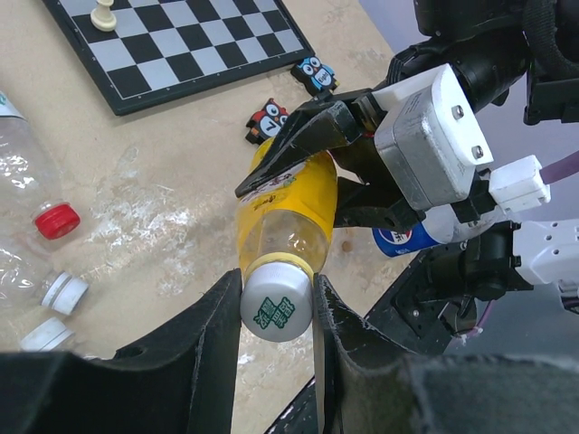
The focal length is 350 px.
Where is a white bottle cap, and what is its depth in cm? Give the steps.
Location: (65, 293)
Endpoints: (50, 285), (78, 302)
Apparent size = √((78 - 50)² + (302 - 285)²) = 33 px
Actual size ≈ 2.5 cm
Distance = focal length × actual size / apparent size = 350 × 2.5 / 33 = 26.5 cm
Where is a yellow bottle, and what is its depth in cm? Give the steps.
Location: (284, 217)
Endpoints: (238, 237), (328, 251)
Apparent size = √((328 - 238)² + (251 - 237)²) = 91 px
Actual size ≈ 4.7 cm
Distance = focal length × actual size / apparent size = 350 × 4.7 / 91 = 18.1 cm
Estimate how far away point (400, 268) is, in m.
0.527
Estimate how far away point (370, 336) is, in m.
0.080
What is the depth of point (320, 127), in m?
0.203
